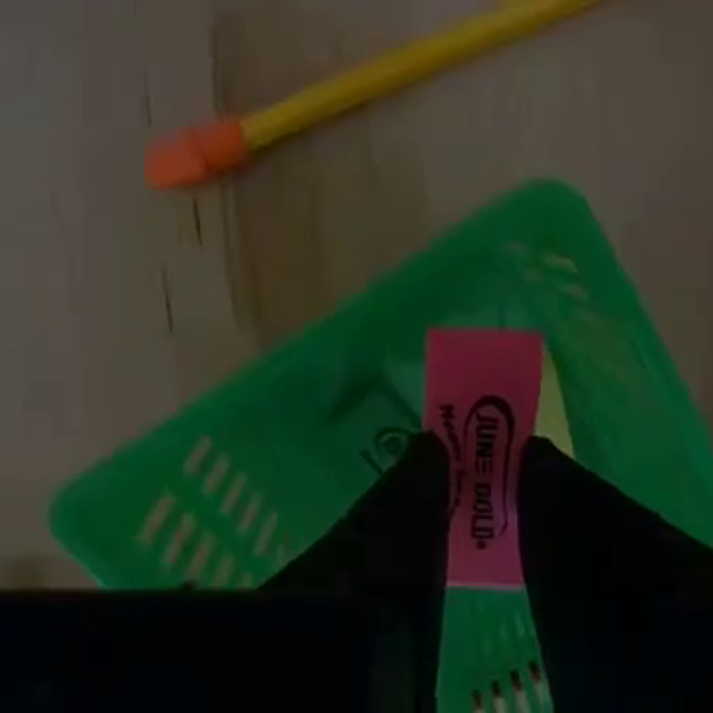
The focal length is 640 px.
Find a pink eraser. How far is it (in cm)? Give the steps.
Pixel: (484, 456)
Endpoints: (478, 586), (484, 329)
Span in pixels = sqrt((484 - 478)^2 + (586 - 329)^2) = 257 px
Actual span: about 4.3 cm
Distance from the camera = focal length * actual span / span in pixels = 640 * 4.3 / 257 = 10.7 cm
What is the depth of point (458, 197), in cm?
16.1
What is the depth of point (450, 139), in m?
0.156
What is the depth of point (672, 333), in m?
0.181
